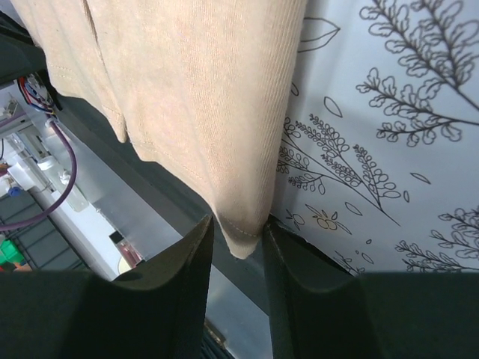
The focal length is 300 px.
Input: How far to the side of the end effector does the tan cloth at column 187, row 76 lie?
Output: Left: 1.8 cm
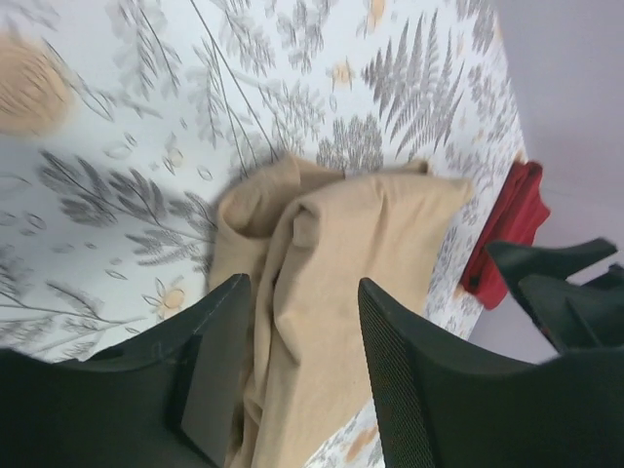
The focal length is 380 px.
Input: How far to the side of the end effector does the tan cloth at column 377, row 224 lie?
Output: Right: 4.7 cm
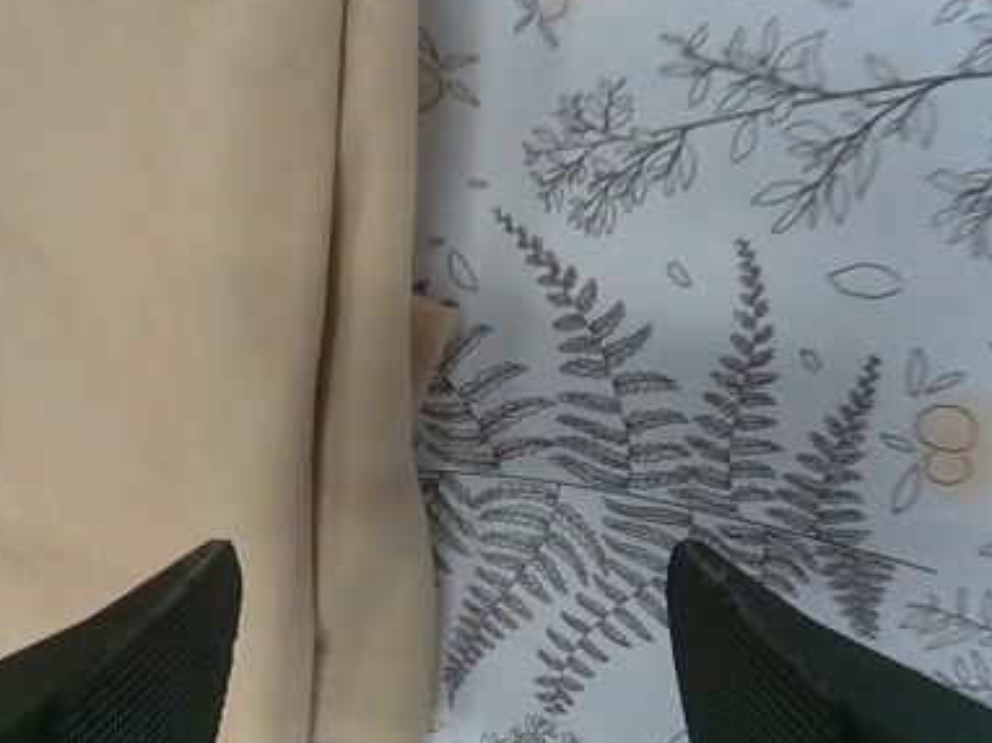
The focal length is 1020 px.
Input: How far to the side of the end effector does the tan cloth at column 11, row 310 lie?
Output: Left: 9.0 cm
